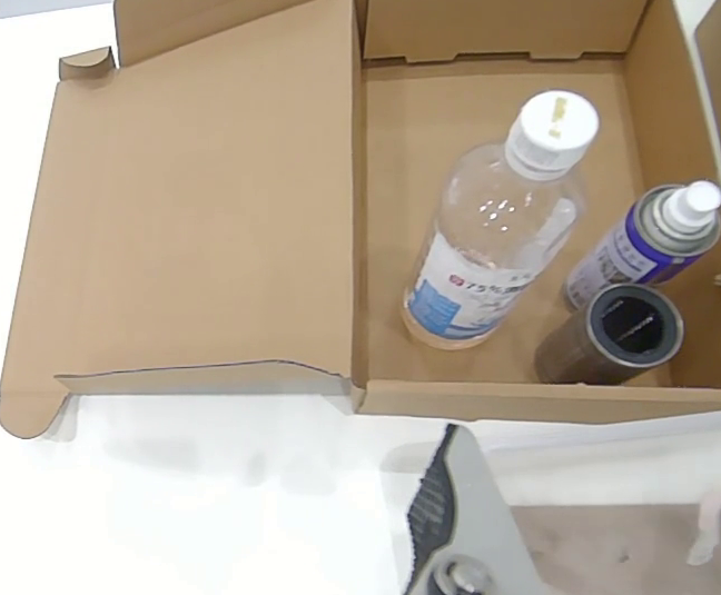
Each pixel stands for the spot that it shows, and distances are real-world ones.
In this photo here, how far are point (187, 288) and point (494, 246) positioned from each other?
0.198m

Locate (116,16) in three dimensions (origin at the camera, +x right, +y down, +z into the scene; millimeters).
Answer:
(-200, -240, 453)

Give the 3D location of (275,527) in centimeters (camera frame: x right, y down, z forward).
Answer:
(-5.2, 15.4, 34.4)

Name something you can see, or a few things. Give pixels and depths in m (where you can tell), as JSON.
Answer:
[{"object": "brown strip", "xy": [678, 551], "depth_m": 0.364}, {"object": "dark cylinder", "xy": [616, 331], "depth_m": 0.358}, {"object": "clear bottle", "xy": [500, 227]}, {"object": "blue spray can", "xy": [644, 244], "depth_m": 0.348}]

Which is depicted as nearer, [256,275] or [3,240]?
[256,275]

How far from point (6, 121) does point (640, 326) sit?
0.532m

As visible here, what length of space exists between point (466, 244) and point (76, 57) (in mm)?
401

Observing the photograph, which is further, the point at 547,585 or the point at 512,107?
the point at 512,107

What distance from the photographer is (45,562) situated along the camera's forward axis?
0.313 metres

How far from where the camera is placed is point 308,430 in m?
0.375

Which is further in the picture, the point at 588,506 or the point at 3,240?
the point at 3,240

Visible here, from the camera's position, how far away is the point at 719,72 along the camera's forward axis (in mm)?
497

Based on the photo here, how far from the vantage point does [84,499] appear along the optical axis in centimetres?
33.6

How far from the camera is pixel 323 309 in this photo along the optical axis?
345 mm

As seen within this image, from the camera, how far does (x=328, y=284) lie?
0.353 metres

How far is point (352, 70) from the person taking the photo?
0.420m

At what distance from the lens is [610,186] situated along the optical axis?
0.471m

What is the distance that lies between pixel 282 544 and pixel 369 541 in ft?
0.192
